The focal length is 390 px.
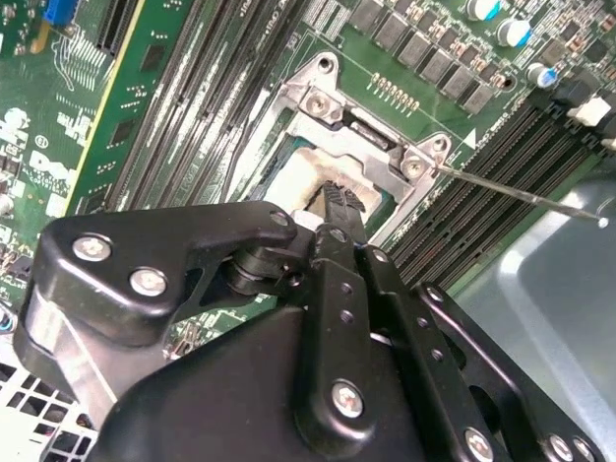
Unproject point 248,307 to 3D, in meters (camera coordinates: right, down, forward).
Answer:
(-0.032, 0.041, 0.207)

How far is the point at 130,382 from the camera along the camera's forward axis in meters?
0.062

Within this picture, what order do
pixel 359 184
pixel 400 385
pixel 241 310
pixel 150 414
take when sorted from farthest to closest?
1. pixel 241 310
2. pixel 359 184
3. pixel 400 385
4. pixel 150 414

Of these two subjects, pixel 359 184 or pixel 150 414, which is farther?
pixel 359 184

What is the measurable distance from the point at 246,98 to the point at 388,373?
0.112 metres

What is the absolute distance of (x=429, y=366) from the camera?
79 millimetres

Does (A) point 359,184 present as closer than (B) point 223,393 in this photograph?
No

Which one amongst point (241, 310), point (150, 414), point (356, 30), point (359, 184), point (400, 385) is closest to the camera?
point (150, 414)

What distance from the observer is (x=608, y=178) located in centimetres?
16.0

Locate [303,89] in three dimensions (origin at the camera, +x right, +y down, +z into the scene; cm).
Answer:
(-0.2, -5.3, 14.6)

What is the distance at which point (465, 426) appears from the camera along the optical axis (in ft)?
0.226

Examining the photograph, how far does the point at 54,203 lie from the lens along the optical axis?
0.175m

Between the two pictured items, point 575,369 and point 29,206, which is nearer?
point 575,369

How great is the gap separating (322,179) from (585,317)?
4.41 inches

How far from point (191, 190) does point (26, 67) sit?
0.244 ft

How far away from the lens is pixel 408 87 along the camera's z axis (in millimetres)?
147

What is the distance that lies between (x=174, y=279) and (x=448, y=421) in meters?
0.055

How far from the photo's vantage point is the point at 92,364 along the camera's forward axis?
0.061 metres

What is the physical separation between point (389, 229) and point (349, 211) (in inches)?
1.42

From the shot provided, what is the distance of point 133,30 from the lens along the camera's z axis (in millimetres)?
108

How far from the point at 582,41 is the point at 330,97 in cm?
9.2

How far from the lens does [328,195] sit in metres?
0.152

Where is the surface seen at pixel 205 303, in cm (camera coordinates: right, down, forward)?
(-2.6, 1.9, 9.9)
